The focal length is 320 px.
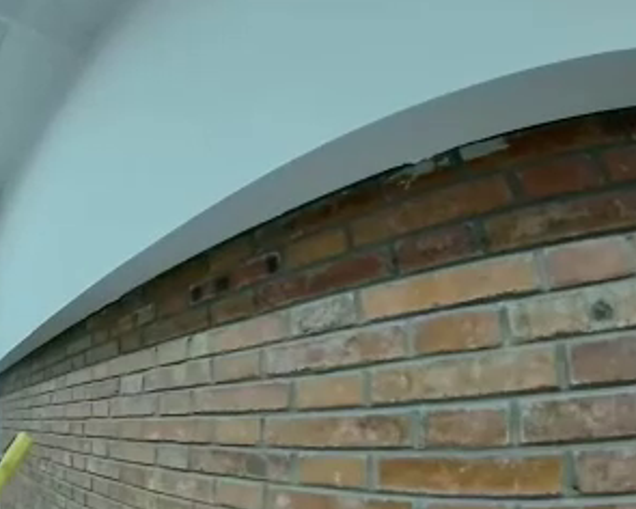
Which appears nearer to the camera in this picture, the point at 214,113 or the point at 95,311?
the point at 214,113

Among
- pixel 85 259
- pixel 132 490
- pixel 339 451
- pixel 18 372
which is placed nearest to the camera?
pixel 339 451

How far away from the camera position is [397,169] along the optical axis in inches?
20.67

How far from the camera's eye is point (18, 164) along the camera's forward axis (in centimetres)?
185.2

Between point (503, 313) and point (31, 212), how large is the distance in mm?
1707

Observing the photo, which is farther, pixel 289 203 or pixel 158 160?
pixel 158 160

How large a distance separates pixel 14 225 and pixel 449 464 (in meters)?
2.148

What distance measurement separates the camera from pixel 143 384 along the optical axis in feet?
2.084

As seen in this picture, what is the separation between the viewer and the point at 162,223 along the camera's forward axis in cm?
53.8

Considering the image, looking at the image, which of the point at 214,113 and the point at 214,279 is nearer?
the point at 214,113

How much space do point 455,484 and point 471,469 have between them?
25mm

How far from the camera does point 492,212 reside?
43.8 cm

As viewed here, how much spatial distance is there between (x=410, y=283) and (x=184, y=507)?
573mm

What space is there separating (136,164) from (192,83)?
8.14 inches

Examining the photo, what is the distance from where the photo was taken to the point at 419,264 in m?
0.458

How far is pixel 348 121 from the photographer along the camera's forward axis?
1.348ft

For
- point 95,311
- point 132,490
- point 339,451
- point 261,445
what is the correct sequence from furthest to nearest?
1. point 95,311
2. point 132,490
3. point 261,445
4. point 339,451

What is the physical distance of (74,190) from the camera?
34.06 inches

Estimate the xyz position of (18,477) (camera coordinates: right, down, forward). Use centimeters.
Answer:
(-148.7, 103.5, 90.6)

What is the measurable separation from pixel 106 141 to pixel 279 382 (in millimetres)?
824

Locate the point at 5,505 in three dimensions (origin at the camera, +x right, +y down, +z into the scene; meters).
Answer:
(-1.837, 1.389, 0.945)

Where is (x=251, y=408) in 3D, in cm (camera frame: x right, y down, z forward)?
(-10.3, 25.0, 48.6)

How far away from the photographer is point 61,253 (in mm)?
792
